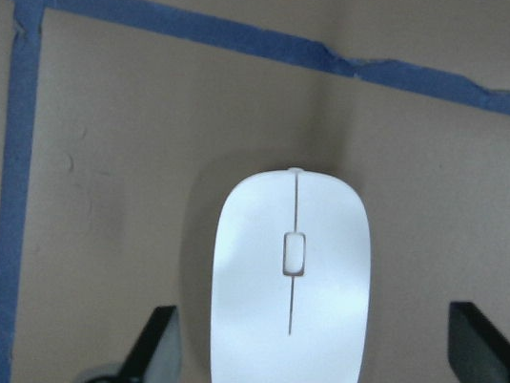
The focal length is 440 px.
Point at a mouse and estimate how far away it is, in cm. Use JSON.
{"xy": [292, 258], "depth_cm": 15.7}
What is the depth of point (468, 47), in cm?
16.0
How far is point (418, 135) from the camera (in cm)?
16.8
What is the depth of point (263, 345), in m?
0.16
